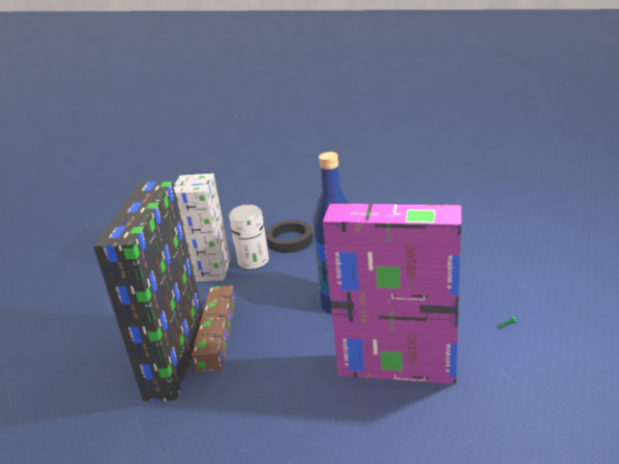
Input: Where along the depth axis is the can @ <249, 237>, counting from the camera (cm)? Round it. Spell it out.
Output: one hundred twenty-six centimetres
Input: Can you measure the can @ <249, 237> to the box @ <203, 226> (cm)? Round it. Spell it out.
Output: ten centimetres
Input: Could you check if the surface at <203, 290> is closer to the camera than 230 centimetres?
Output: yes
